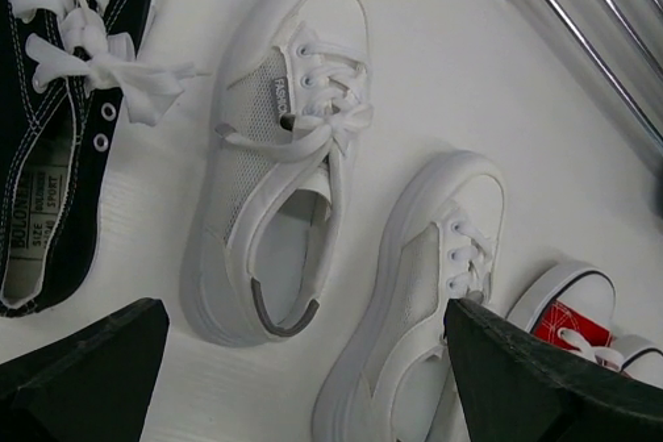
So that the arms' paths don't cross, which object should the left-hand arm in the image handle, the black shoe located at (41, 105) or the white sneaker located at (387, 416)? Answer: the black shoe
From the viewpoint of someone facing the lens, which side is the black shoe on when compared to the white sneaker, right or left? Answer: right
